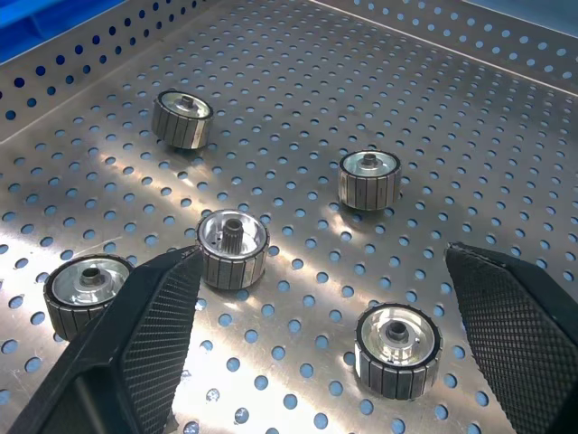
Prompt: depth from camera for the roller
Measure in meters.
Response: 0.16

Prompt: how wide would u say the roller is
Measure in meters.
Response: 0.04

